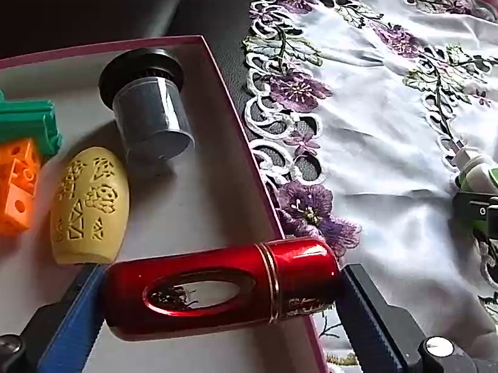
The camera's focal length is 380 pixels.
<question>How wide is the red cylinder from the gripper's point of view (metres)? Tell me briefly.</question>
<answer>A gripper closing on the red cylinder needs an opening of about 0.022 meters.</answer>
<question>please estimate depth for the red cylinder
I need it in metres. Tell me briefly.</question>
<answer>From the viewpoint of this photo, the red cylinder is 0.100 meters away.</answer>
